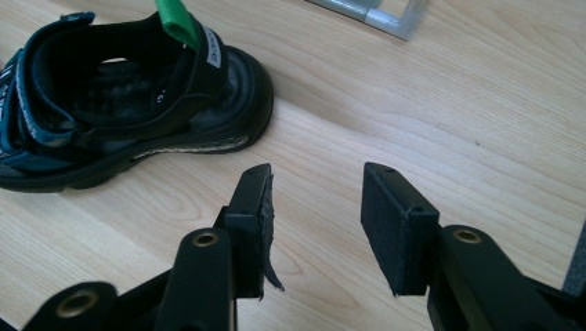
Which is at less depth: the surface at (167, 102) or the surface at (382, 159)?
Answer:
the surface at (167, 102)
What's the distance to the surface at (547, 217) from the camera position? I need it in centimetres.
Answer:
19 centimetres
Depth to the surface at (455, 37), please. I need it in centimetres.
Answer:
22 centimetres
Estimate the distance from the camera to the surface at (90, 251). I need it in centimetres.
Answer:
20 centimetres
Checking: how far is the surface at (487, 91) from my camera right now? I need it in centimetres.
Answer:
21 centimetres
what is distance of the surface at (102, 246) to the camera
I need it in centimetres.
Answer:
20 centimetres
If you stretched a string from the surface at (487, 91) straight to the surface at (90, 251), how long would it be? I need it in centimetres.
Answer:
29 centimetres
